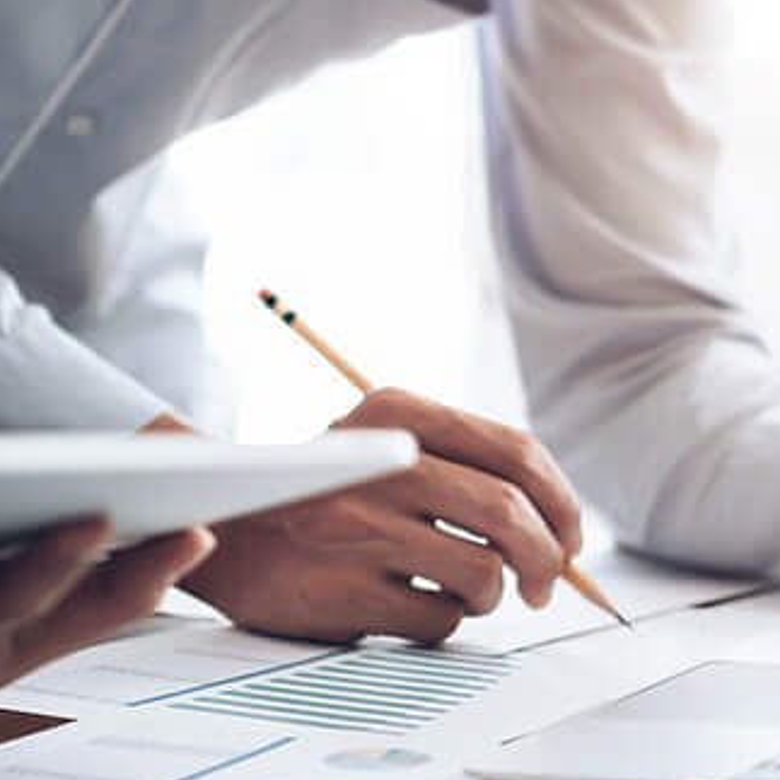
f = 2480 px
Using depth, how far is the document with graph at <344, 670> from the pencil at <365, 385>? about 17.0 centimeters
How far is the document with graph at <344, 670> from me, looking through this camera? about 82.2 centimeters
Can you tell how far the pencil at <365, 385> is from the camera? about 96.0 centimeters
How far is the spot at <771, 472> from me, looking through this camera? about 107.8 centimeters
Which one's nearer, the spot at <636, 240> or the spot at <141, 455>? the spot at <141, 455>
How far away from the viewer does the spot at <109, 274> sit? about 120.6 centimeters
